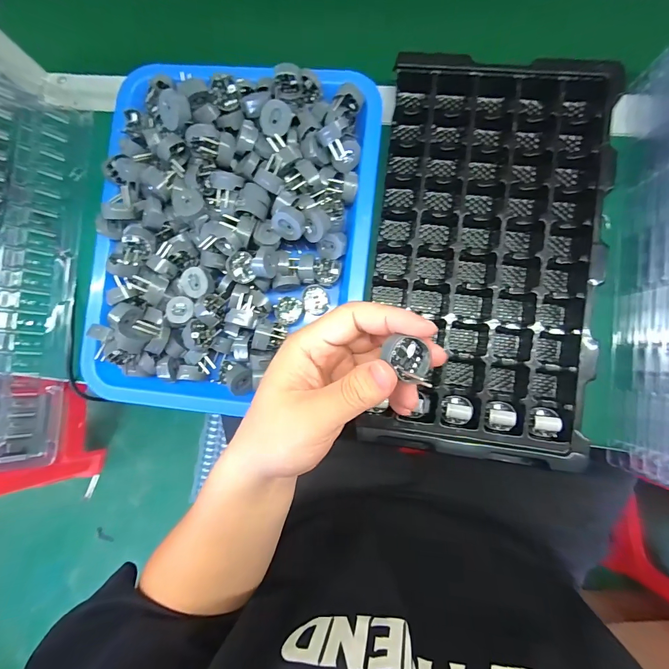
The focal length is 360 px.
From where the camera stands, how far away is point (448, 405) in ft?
1.06

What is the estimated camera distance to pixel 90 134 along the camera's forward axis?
38.0 centimetres

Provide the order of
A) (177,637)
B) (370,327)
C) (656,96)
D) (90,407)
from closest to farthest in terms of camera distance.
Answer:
1. (370,327)
2. (177,637)
3. (656,96)
4. (90,407)

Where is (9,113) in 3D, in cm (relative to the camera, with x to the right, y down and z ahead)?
(-30.5, -20.7, 33.7)

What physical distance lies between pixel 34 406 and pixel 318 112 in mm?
401

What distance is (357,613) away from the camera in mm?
267

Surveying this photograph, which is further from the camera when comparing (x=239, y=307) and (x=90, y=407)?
(x=90, y=407)

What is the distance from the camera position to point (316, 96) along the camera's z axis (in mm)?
342

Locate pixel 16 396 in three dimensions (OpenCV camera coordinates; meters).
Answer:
(-0.304, 0.059, 0.345)

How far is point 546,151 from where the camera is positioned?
12.93 inches

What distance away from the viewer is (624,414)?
316 mm

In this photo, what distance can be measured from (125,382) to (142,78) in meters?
0.29

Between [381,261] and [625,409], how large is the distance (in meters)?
0.25

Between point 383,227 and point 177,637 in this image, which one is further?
point 383,227

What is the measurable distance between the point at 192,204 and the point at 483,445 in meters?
0.33

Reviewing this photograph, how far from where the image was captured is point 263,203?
325 mm

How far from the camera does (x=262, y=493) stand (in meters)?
0.25

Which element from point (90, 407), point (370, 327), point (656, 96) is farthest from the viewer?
point (90, 407)

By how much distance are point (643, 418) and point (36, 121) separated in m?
0.61

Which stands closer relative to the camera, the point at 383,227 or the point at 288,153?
the point at 288,153

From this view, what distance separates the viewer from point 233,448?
9.46 inches

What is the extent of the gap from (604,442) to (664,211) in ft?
0.67

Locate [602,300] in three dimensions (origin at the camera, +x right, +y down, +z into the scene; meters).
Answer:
(0.260, -0.033, 0.350)
